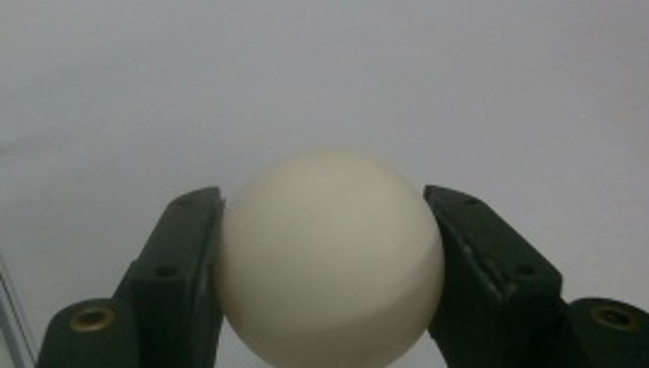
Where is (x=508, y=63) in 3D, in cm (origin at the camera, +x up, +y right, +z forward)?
(6.7, 10.2, 30.5)

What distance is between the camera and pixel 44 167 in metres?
0.190

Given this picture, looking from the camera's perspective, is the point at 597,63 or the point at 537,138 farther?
the point at 597,63

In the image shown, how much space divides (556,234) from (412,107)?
0.294 ft

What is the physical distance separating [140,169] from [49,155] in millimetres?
35

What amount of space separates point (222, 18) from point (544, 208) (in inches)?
7.11

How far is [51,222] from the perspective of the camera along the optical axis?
181 millimetres

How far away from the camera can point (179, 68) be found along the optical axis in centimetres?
23.4

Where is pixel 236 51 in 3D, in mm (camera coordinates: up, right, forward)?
(63, -42, 249)

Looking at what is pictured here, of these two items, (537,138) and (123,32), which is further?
(537,138)

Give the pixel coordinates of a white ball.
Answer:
(328,263)

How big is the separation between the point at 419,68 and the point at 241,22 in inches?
3.75

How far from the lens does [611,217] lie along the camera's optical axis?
0.877 feet

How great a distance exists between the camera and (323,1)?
28.6 centimetres

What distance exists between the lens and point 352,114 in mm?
251

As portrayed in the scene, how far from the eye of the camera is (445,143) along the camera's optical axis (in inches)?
10.23

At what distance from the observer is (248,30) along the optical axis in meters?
0.259

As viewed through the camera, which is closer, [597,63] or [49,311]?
[49,311]
